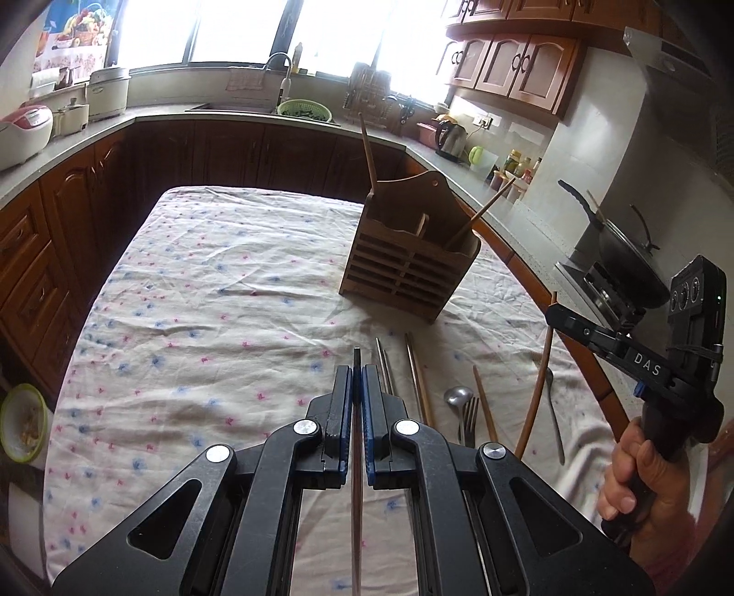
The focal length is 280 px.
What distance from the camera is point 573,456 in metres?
0.262

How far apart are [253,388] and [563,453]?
40.3 cm

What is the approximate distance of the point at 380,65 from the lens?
1487 mm

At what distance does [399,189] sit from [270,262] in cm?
20.2

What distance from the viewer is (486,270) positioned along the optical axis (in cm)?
56.9

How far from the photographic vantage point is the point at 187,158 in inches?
43.23

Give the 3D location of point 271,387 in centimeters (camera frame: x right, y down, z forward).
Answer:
(-7.8, 8.2, 25.3)

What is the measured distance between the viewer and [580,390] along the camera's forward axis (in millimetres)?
368

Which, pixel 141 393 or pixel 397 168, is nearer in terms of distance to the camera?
pixel 141 393

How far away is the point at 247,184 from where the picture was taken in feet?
4.237

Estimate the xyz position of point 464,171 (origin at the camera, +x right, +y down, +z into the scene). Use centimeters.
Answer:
(56.6, -65.6, 125.3)

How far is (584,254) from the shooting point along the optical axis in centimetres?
75.0

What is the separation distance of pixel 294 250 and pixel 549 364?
469mm

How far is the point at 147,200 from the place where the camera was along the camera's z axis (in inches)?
45.94

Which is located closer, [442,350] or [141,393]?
[141,393]

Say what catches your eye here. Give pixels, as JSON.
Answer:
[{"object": "windows", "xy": [239, 27]}]

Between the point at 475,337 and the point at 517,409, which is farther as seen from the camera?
the point at 475,337

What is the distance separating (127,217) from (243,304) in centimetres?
143.4
